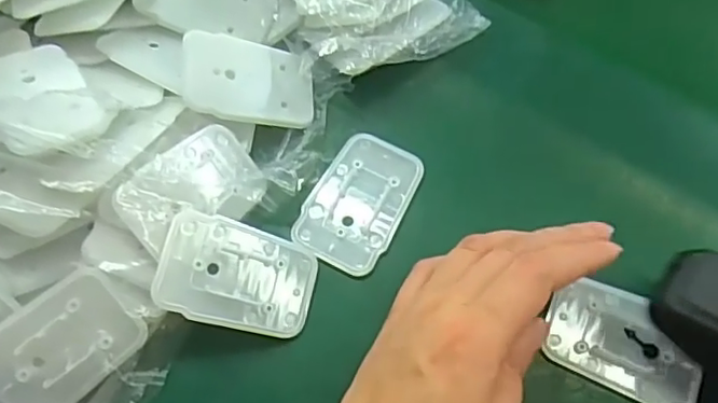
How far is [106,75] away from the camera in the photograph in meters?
0.304

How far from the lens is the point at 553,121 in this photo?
0.345 metres

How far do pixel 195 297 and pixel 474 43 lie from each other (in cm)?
20.1

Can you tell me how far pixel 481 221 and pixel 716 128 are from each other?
0.438 ft

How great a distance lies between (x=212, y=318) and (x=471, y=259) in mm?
114

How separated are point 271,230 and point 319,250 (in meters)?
0.025

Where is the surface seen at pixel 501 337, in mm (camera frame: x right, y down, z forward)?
(51, 49, 229)

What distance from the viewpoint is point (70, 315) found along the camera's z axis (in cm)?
26.9

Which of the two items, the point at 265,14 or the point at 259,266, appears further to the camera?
the point at 265,14

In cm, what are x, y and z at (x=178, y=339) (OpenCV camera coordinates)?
(-8.0, 6.2, 28.4)

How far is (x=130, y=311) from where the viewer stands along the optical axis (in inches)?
10.68

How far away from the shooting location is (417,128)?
34.3 cm

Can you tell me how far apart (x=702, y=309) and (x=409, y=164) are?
14.3 centimetres

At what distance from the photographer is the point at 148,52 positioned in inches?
12.66

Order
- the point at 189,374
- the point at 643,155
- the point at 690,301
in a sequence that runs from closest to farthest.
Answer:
the point at 690,301, the point at 189,374, the point at 643,155

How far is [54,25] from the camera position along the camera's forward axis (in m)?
0.311

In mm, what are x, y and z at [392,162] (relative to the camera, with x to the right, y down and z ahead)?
(17, -20, 322)

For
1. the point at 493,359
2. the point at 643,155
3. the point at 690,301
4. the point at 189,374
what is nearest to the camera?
the point at 493,359

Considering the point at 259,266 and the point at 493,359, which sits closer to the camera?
the point at 493,359

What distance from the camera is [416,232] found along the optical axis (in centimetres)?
31.7

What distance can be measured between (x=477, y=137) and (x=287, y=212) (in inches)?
4.45

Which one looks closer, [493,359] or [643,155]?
[493,359]

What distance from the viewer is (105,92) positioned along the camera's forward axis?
0.965ft
